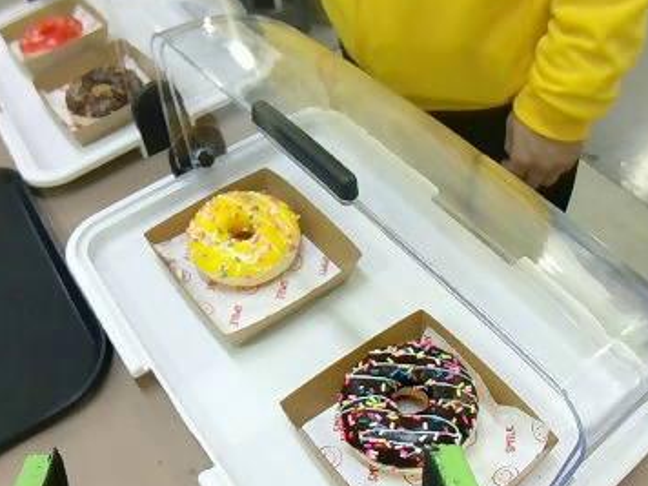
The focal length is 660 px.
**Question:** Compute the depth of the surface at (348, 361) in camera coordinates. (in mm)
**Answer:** 474

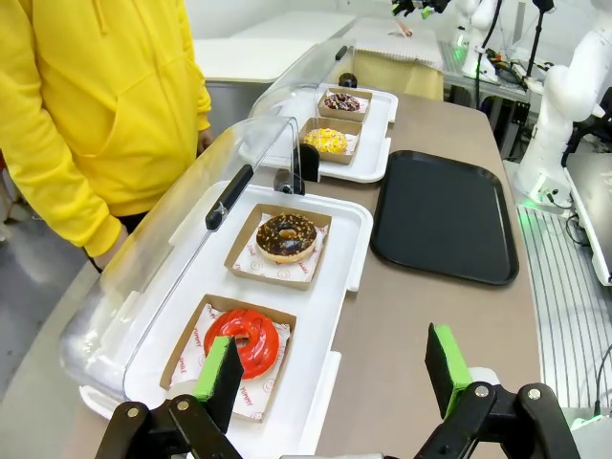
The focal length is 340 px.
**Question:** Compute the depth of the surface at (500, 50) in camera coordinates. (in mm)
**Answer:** 2221

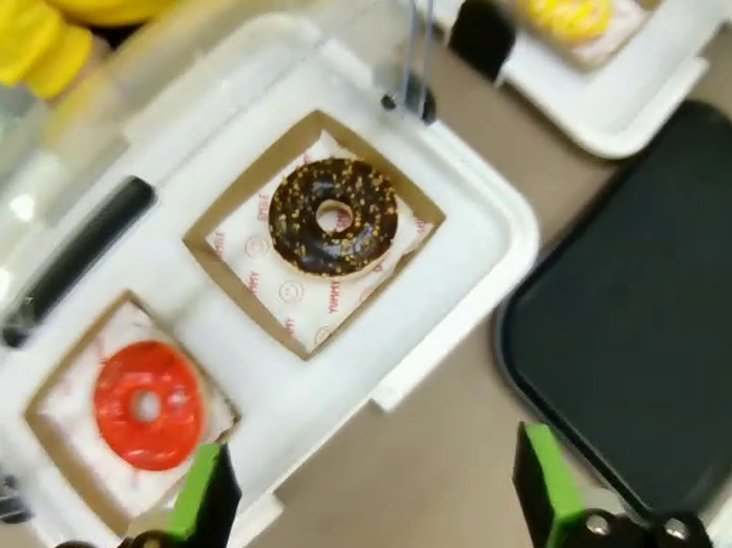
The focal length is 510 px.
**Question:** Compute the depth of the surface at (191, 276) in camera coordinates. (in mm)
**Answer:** 382

